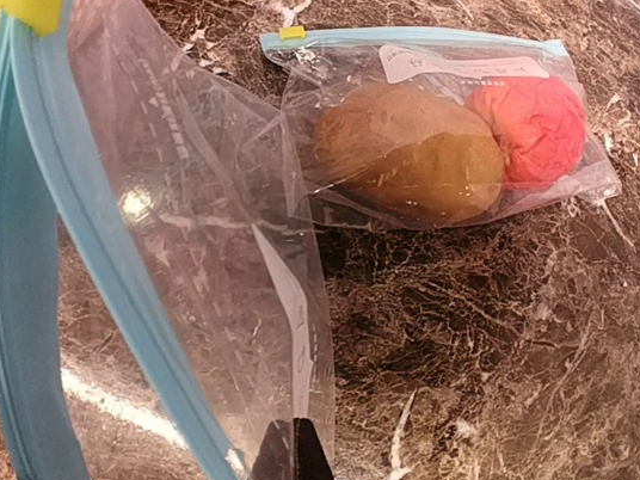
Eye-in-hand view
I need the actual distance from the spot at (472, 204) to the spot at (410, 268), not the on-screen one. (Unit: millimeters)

57 millimeters.

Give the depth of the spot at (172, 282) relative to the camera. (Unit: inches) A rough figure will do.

7 inches.

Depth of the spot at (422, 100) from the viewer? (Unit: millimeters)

166 millimeters.

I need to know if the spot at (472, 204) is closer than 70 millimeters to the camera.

No.

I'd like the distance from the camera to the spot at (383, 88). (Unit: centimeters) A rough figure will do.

17 centimeters.

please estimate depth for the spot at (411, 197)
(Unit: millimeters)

165 millimeters.

